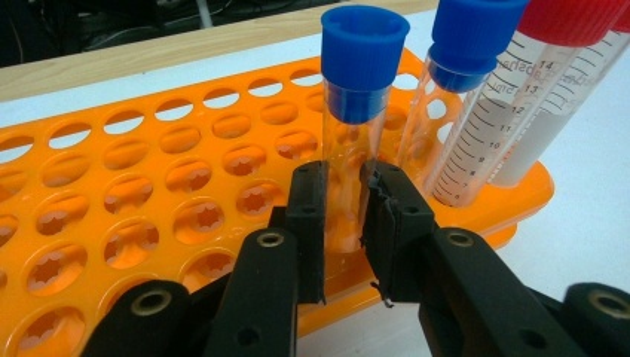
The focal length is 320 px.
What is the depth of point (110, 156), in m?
0.14
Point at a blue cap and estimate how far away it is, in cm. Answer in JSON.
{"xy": [348, 36], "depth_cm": 4.8}
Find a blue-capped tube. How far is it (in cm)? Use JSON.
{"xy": [351, 143], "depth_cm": 6.5}
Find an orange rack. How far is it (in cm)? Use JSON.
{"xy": [144, 177], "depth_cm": 12.7}
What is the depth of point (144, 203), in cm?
11.9
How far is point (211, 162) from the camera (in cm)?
13.1
